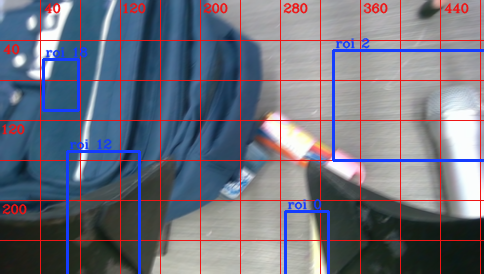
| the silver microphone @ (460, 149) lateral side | right |
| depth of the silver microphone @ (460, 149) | 0.25 meters |
